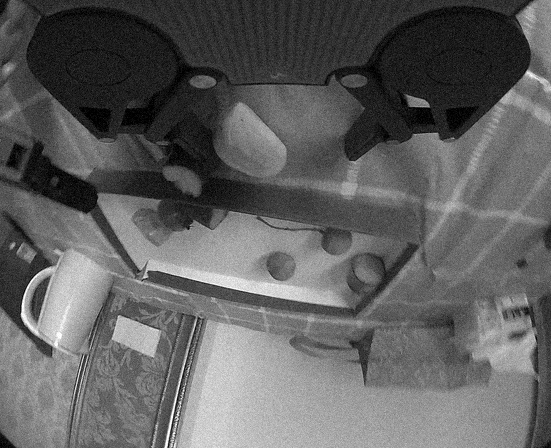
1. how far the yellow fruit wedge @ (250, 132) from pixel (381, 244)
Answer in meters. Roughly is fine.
0.17
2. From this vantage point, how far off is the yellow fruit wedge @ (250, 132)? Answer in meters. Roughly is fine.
0.14
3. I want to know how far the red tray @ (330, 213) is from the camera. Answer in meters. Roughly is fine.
0.19
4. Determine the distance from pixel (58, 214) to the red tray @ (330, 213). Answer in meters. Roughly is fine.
0.45
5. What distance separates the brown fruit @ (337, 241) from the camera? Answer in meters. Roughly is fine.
0.21
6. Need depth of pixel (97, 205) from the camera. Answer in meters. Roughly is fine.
0.23
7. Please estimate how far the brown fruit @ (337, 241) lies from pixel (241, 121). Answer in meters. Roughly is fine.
0.13
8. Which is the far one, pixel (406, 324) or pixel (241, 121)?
pixel (406, 324)
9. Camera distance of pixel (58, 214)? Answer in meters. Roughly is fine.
0.33
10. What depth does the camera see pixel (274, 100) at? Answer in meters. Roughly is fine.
0.15
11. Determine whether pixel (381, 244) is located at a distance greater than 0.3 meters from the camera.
no
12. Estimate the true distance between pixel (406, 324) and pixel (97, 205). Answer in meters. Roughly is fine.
0.52
